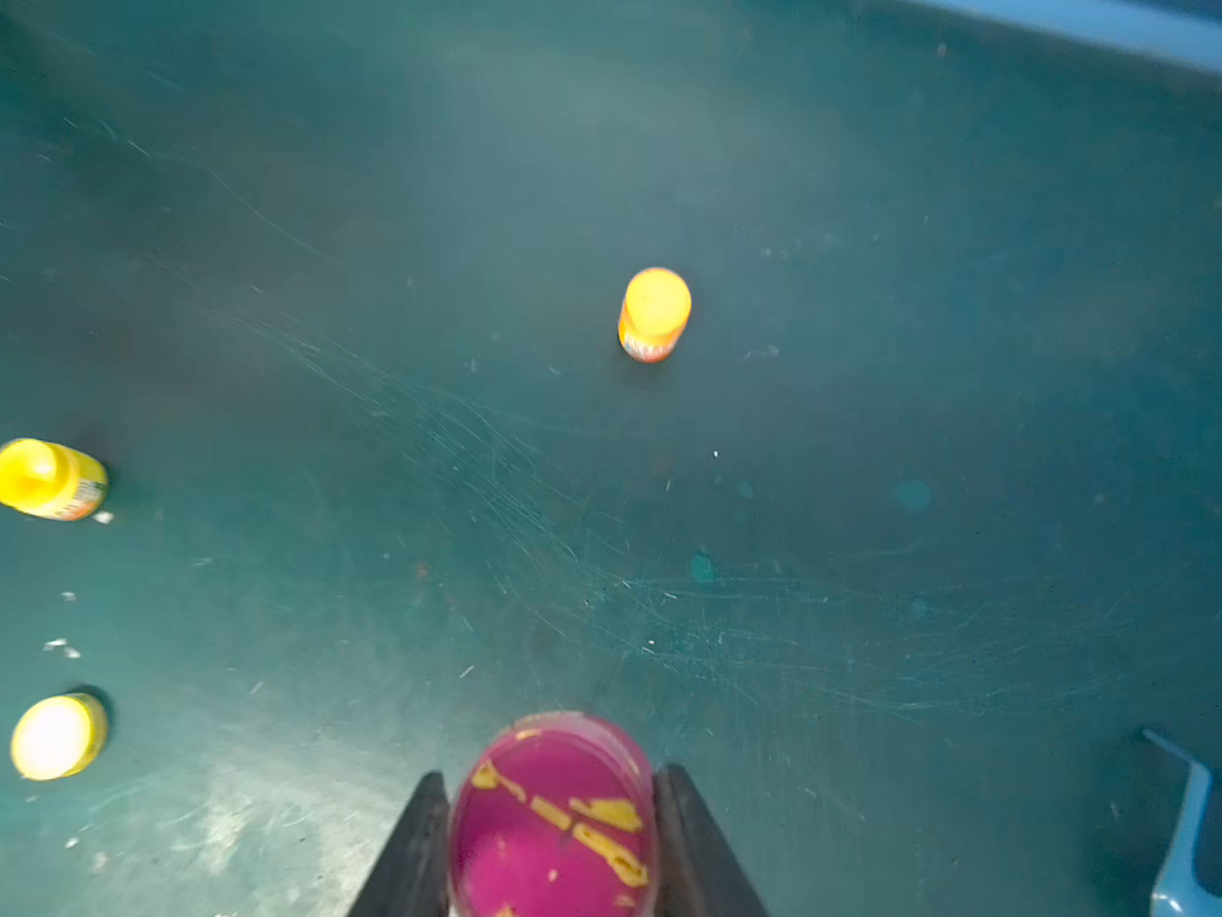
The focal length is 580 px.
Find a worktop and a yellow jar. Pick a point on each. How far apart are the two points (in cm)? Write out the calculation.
Worktop: pixel (875, 357), depth ≈ 32.6 cm
Yellow jar: pixel (45, 480), depth ≈ 27.7 cm
Difference in the image plane ≈ 43.2 cm
Depth difference = 32.6 - 27.7 = 4.9 cm
Straight-line distance = sqrt(difference in the image plane^2 + depth difference^2) = sqrt(43.2^2 + 4.9^2) = 43.5 cm
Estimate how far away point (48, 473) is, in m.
0.28
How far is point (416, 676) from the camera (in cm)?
28.3
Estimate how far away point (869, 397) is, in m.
0.32
